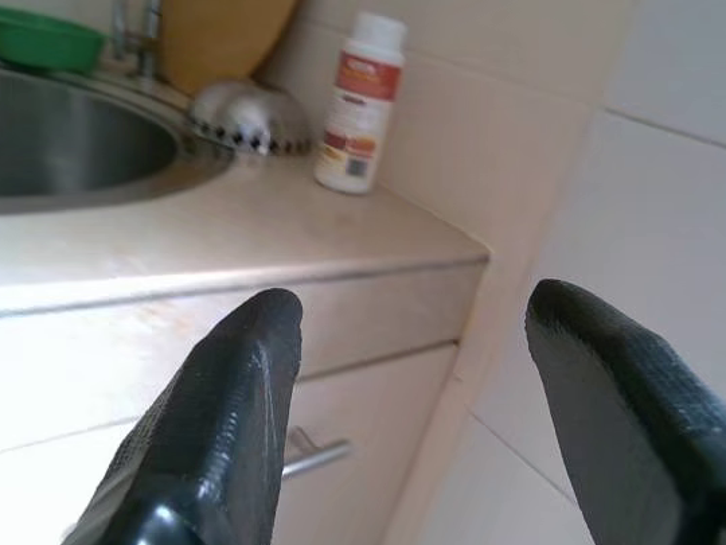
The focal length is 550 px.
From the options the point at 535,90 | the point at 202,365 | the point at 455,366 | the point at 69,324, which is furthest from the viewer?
the point at 455,366

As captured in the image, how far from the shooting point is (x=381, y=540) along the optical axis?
0.52 meters

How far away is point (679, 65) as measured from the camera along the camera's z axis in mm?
298

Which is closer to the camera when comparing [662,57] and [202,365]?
[202,365]

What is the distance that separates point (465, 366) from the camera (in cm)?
43.1

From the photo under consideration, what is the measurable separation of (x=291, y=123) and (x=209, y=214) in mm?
206

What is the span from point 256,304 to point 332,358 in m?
0.26

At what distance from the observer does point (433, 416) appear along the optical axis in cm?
46.1

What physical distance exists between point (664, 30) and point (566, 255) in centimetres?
14.1

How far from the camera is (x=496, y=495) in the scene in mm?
415

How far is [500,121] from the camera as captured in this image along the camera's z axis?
39.1cm

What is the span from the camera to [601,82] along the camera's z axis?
0.33 metres

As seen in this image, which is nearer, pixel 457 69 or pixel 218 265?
pixel 218 265

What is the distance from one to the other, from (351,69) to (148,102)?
0.872 ft

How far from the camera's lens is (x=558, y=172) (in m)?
0.36

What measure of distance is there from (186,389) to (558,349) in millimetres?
58

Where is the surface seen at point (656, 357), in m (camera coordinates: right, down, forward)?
(0.037, 0.011, 0.069)

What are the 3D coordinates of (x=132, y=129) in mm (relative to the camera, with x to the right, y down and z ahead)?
(-227, -140, 534)

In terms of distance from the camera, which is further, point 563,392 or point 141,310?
point 141,310

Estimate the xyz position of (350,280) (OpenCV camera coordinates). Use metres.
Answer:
(-0.008, 0.005, 0.322)

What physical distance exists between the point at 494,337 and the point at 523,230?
8.3cm

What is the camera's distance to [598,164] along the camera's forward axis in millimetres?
337

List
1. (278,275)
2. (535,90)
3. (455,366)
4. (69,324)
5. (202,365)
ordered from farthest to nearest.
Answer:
(455,366) → (535,90) → (278,275) → (69,324) → (202,365)
